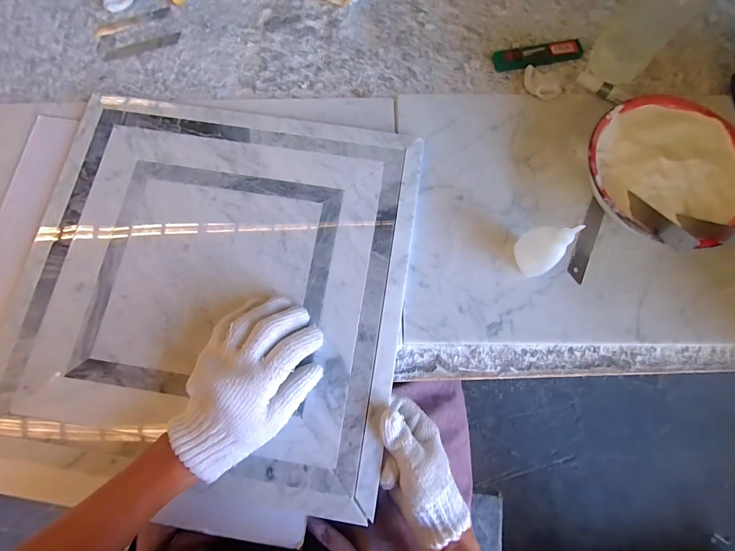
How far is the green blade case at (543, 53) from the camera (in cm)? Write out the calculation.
Edges: (492, 62), (582, 48)
Real size ≈ 11.8 cm
Size in the image = √((582 − 492)² + (62 − 48)²) = 91 px
Focal length ≈ 320 px
Distance from the camera = focal length × real size / size in the image = 320 × 11.8 / 91 = 41.5 cm
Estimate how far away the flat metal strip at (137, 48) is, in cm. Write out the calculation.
Edges: (103, 57), (180, 36)
Real size ≈ 10.5 cm
Size in the image = √((180 − 103)² + (57 − 36)²) = 80 px
Distance from the camera = focal length × real size / size in the image = 320 × 10.5 / 80 = 42.0 cm
